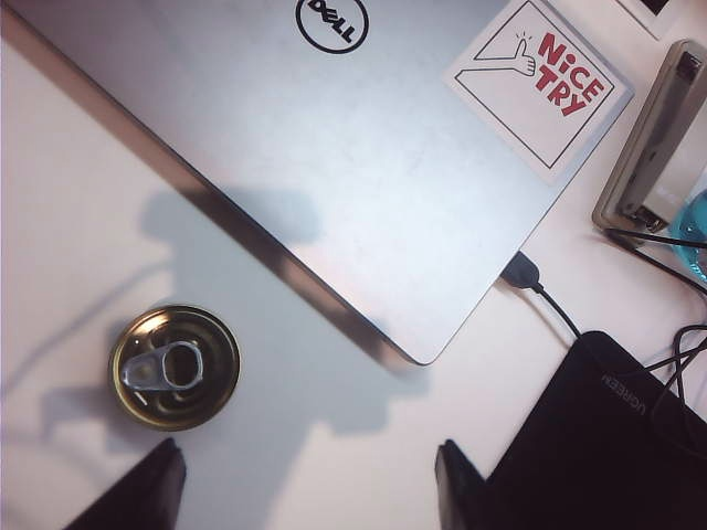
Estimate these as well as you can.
Tell me the distance from the viewpoint to point x=242, y=43. Answer in millimeters.
The distance from the camera to point x=242, y=43 comes out to 260 millimeters.
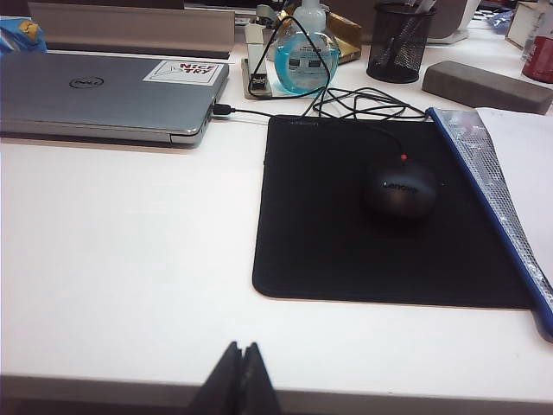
Tell me the distance from the viewpoint to point x=262, y=150. Answer in millimeters.
The distance from the camera to point x=262, y=150 comes out to 425 millimeters.
